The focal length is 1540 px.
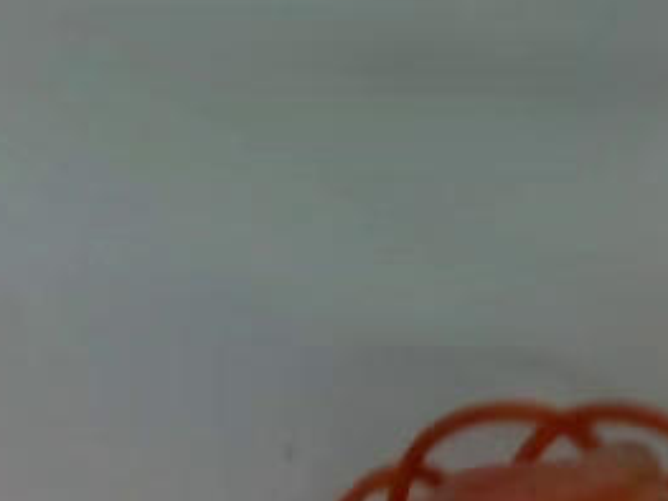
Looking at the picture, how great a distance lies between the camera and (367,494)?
1.129ft

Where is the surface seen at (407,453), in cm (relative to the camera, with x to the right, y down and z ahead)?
(1.6, 4.5, 34.7)

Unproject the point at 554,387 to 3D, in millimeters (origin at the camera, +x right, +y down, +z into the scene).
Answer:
(49, 30, 350)

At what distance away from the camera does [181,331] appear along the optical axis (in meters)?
0.368

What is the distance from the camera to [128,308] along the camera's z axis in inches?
14.67

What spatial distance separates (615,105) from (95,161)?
0.131 metres

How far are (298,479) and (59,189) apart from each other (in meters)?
0.100

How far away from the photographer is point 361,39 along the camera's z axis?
1.322 feet

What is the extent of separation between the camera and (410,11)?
40.6 cm

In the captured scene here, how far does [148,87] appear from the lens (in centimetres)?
40.3

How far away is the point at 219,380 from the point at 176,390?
0.010 m

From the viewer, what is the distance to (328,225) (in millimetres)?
377

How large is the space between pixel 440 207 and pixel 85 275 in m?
0.088

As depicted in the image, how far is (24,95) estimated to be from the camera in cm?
40.6

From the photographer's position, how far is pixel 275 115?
394 millimetres

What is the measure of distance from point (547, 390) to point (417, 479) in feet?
0.115

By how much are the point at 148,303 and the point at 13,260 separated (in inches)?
1.48

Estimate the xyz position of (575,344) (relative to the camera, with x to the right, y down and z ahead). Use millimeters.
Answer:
(54, 21, 354)
